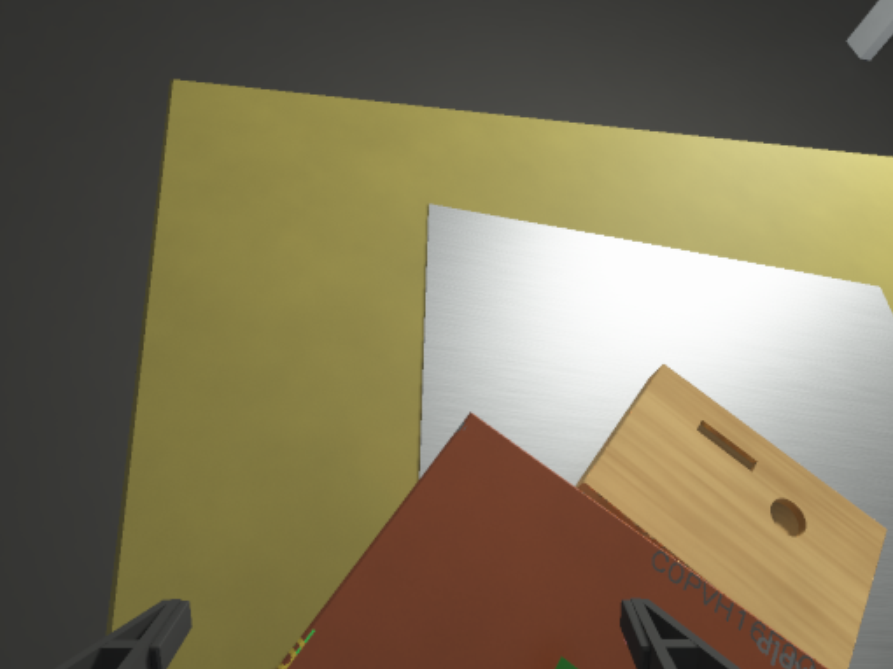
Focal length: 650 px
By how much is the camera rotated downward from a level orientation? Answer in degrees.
54°.
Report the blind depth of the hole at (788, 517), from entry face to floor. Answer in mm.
5 mm.
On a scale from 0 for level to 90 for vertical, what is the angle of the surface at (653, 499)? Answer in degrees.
0°.
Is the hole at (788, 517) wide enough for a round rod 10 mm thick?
Yes.
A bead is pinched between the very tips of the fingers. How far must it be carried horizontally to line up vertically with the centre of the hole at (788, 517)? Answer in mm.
189 mm.
